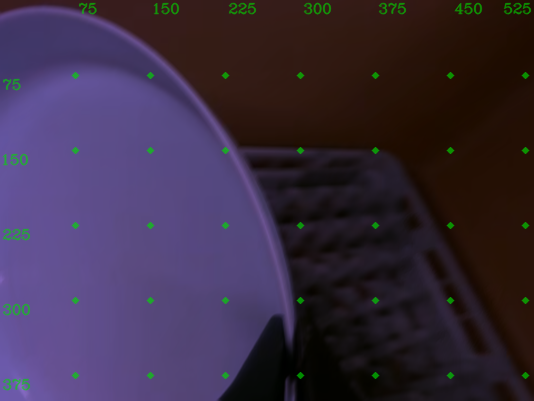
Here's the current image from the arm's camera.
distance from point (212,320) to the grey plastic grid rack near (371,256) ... 45.6 cm
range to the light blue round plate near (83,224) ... 14.0 cm
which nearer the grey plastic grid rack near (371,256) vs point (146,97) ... point (146,97)
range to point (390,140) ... 60.1 cm
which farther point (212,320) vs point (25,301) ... point (25,301)
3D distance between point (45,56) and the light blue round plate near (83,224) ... 6.2 cm
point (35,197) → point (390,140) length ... 55.2 cm
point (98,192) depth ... 13.5 cm
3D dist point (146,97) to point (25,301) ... 11.0 cm
